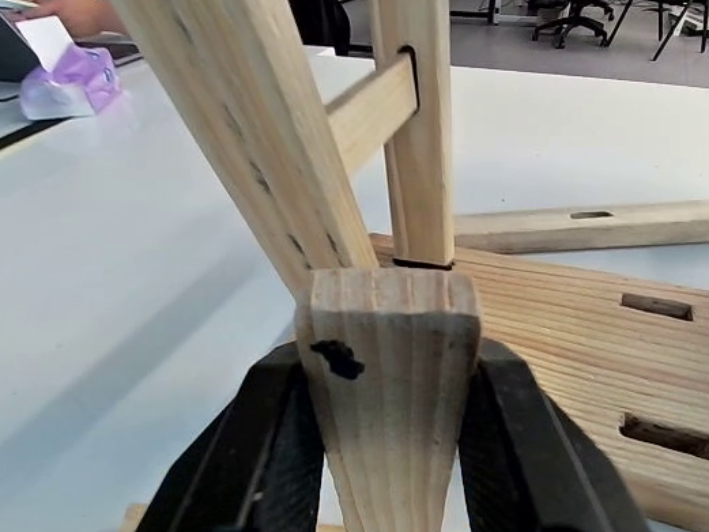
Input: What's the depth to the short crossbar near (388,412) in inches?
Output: The camera is 3.0 inches from the short crossbar near (388,412).
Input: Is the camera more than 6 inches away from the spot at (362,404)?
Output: No
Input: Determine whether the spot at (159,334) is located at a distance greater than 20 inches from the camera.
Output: No
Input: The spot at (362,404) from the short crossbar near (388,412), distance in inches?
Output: Best guess: 0.2 inches.
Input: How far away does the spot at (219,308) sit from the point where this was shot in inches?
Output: It's roughly 10.9 inches from the lens.
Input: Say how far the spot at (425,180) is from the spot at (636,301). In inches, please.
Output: Close to 5.4 inches.
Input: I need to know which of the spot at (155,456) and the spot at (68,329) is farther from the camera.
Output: Farther: the spot at (68,329)
